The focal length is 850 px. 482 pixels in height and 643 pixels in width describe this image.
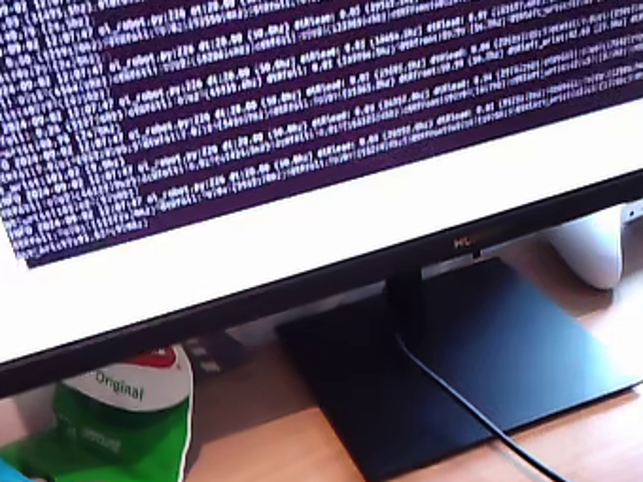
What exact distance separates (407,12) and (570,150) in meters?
0.125

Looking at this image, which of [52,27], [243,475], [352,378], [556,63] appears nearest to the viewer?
[52,27]

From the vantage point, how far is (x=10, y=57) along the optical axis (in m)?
0.374

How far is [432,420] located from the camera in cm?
50.9

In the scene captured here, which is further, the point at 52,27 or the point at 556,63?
the point at 556,63

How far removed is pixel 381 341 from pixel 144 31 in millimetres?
286

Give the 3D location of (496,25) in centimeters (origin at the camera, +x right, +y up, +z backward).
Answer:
(8.8, 10.7, -44.1)

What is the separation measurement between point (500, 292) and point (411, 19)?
0.264m

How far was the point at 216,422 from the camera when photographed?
55.1 cm

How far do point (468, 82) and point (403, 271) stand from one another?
0.105 metres

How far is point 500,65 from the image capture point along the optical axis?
0.449 meters

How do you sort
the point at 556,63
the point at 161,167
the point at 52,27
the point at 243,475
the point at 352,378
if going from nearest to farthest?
1. the point at 52,27
2. the point at 161,167
3. the point at 556,63
4. the point at 243,475
5. the point at 352,378

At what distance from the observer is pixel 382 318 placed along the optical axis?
2.035ft

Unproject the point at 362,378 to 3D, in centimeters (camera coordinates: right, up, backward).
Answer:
(2.7, -9.1, -55.7)

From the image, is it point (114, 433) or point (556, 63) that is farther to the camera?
point (114, 433)

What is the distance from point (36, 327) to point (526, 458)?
269 millimetres

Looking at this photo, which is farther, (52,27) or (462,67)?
(462,67)

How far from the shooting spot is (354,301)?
645 millimetres

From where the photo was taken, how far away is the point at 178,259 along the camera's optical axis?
42.5cm

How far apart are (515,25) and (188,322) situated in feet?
0.733

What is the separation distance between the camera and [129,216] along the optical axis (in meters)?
0.411

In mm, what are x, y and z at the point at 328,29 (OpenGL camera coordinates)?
(3, 99, -414)

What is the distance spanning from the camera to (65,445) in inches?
20.94
